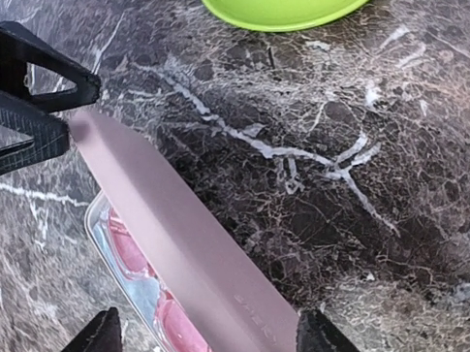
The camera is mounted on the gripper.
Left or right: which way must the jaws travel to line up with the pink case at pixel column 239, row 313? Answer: right
